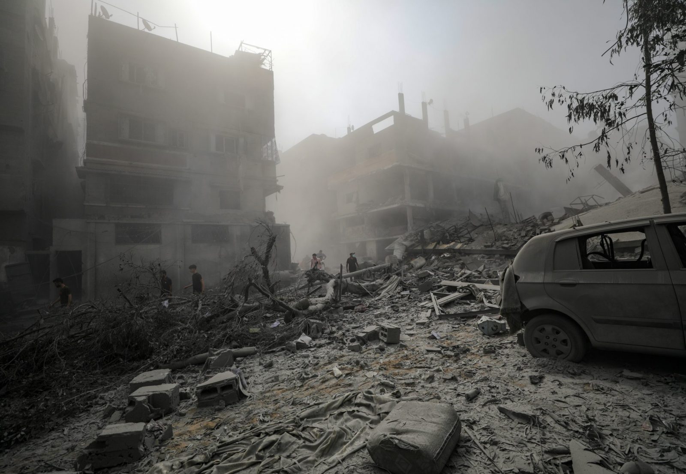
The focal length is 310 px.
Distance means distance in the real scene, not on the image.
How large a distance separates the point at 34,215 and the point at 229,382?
17477 millimetres

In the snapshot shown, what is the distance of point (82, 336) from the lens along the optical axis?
5426 millimetres

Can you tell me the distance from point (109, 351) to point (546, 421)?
629 cm

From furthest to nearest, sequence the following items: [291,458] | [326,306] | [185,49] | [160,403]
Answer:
[185,49]
[326,306]
[160,403]
[291,458]

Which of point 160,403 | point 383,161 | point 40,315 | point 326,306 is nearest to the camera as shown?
point 160,403

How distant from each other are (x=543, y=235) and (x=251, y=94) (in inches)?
819

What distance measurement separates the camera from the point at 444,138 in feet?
91.5

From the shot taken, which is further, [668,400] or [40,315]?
[40,315]

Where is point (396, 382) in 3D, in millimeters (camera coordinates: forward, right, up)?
(3777, 658, -1775)

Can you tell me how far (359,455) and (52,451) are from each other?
125 inches

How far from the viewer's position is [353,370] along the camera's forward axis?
4.37m

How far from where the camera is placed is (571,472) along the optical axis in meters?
2.09

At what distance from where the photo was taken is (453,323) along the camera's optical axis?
631 centimetres

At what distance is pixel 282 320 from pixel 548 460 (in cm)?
578

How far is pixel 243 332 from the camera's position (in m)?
6.19

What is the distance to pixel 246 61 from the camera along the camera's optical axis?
66.3ft

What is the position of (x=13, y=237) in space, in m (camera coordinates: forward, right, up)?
(13.09, -13.95, -0.01)

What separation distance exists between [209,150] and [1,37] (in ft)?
30.3

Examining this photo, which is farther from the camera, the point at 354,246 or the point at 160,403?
the point at 354,246

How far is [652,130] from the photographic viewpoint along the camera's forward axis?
6219mm

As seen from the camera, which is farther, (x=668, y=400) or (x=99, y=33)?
(x=99, y=33)

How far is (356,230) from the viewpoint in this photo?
26.2 metres

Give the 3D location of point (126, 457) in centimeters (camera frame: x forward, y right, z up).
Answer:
(277, -194, -198)
